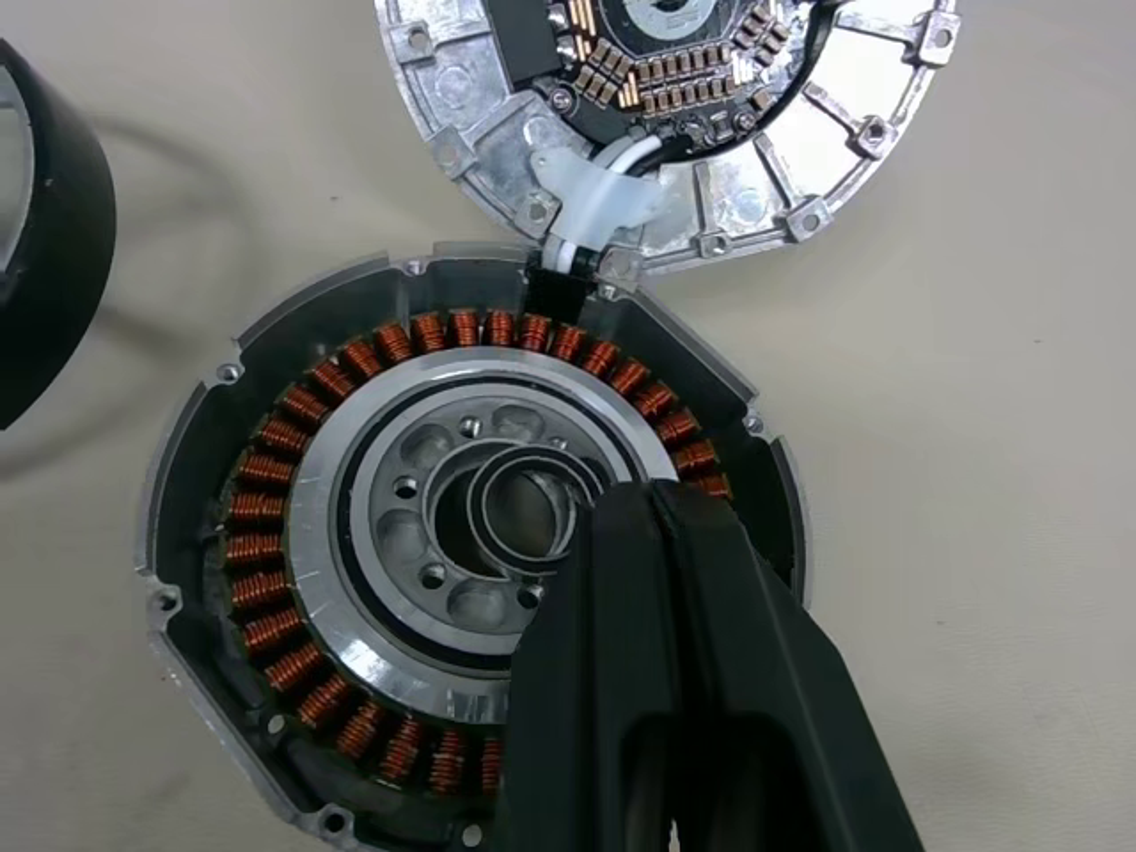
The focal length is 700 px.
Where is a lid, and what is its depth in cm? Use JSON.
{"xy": [764, 107], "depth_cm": 11.5}
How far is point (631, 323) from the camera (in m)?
0.119
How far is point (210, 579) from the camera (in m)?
0.094
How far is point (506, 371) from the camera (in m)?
0.111
